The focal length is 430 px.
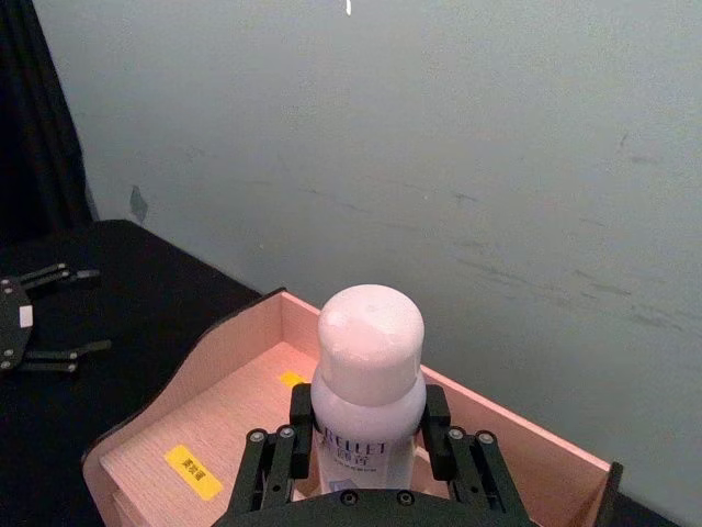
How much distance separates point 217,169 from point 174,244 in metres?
0.229

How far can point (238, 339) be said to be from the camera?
360mm

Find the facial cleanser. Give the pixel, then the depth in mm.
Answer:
(371, 328), 128 mm

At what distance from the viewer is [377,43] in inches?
14.35

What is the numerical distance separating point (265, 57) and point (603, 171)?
0.341m

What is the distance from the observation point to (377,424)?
136mm

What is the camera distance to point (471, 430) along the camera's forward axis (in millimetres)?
292

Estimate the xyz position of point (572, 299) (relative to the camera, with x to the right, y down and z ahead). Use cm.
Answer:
(17.8, 2.8, 34.2)

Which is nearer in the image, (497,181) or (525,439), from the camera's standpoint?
(525,439)

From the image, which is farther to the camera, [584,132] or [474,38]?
[474,38]

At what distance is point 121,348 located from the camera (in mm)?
510

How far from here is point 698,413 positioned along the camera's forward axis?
315 millimetres

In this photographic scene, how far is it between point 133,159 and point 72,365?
1.640 ft

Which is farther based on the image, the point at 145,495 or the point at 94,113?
the point at 94,113

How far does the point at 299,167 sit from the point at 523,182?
245 millimetres

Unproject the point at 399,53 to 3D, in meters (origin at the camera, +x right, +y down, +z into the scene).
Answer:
(0.043, -0.174, 0.356)

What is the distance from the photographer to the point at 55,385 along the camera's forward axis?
17.90 inches

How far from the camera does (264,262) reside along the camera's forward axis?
59.9 centimetres
